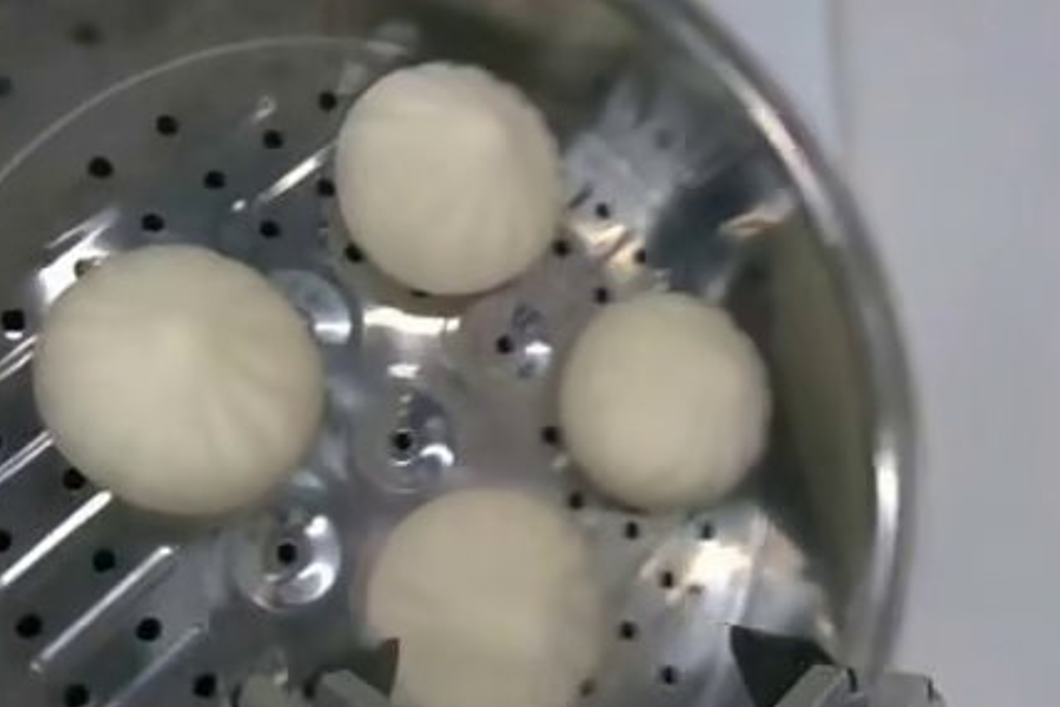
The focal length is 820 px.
What would you say the width of the bun near (453, 177) is (mm)? Answer in JSON.

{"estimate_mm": 72}

